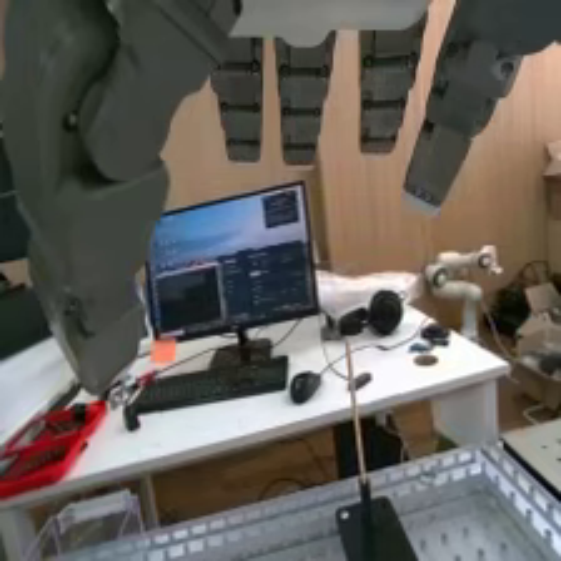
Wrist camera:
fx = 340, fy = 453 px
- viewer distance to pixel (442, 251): 286 cm
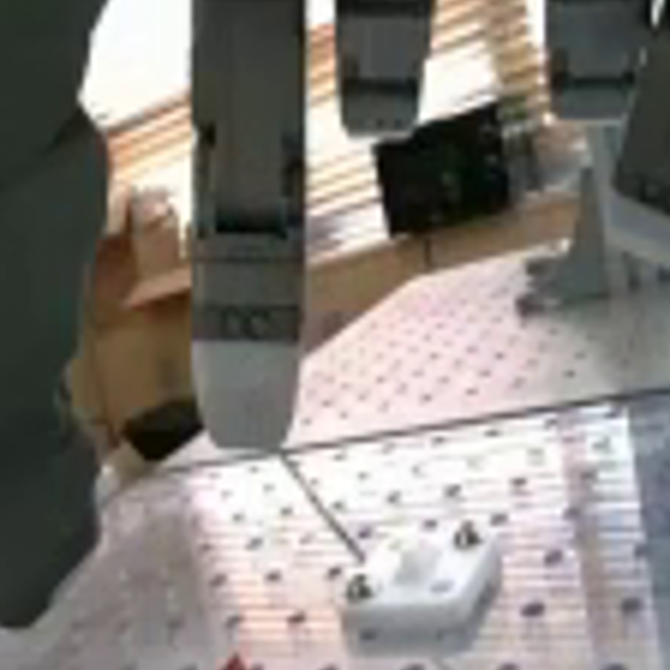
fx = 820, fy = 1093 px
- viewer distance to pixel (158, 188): 360 cm
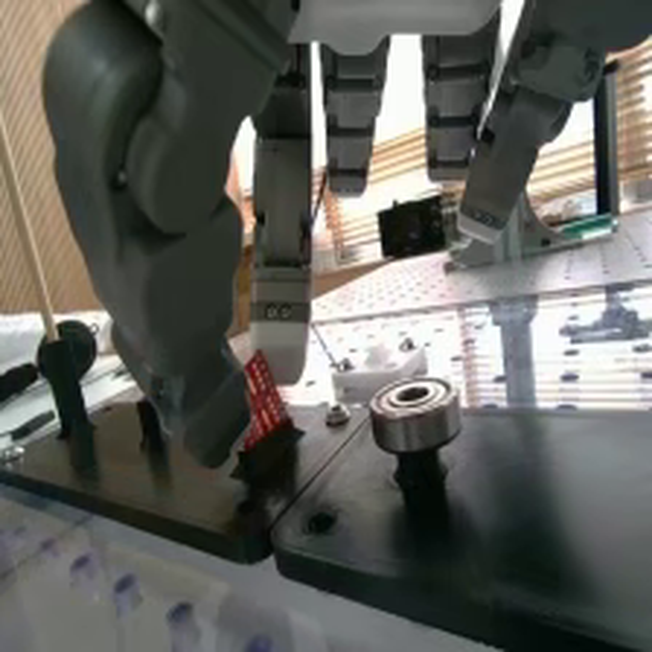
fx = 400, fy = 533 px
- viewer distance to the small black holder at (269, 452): 14 cm
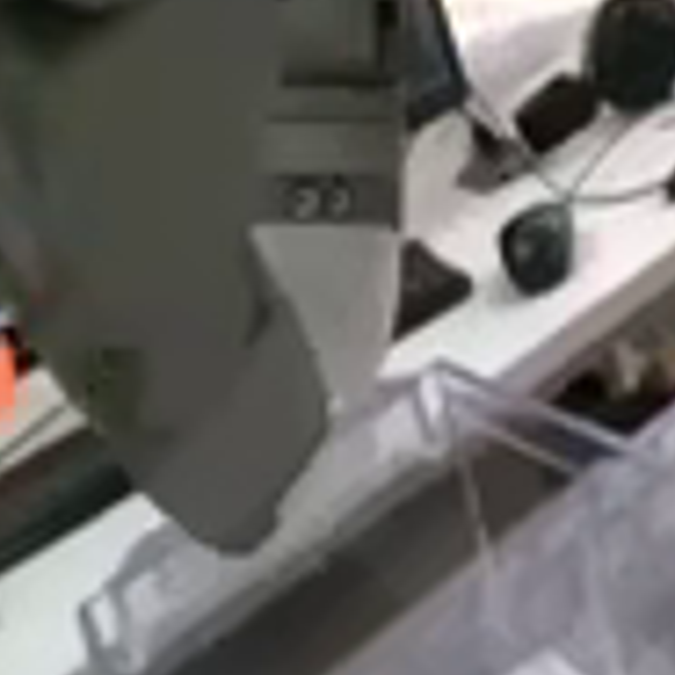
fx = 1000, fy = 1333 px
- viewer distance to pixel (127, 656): 28 cm
